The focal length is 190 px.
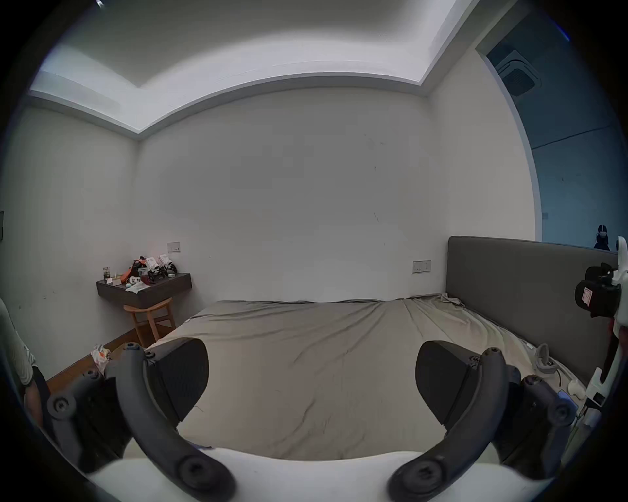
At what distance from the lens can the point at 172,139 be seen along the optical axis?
1.329m

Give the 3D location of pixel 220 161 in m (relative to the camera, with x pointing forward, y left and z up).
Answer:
(1.345, 0.806, 0.777)

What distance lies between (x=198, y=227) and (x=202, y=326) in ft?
2.858

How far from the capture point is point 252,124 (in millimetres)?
1296

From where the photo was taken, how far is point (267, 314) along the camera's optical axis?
120.5 centimetres

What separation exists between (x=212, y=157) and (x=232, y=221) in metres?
0.641

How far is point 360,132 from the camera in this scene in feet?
4.155

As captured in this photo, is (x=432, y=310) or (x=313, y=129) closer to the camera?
(x=432, y=310)

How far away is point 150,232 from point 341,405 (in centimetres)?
215.8

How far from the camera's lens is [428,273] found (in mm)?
1360

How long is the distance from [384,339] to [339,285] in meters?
0.619

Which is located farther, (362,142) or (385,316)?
(362,142)

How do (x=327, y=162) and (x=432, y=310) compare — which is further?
(x=327, y=162)

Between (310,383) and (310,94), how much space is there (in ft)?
6.481

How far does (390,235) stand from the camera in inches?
53.01

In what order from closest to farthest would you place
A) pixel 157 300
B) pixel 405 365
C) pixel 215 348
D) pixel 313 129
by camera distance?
pixel 405 365
pixel 215 348
pixel 157 300
pixel 313 129

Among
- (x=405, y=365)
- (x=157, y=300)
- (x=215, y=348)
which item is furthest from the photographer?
(x=157, y=300)

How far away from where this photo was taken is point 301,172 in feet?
4.361

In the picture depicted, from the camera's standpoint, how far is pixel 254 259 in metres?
1.422

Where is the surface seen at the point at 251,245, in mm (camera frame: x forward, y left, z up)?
(1411, 498, 48)

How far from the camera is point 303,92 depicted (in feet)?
4.070

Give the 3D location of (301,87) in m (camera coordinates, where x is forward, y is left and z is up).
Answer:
(1.219, 0.117, 1.449)

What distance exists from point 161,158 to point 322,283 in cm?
208.1
